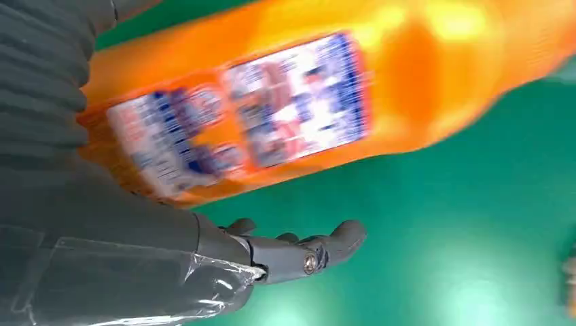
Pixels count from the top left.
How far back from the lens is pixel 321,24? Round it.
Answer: The distance between the lens and pixel 321,24 is 11 centimeters.
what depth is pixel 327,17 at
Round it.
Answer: The estimated depth of pixel 327,17 from the camera is 11 centimeters.
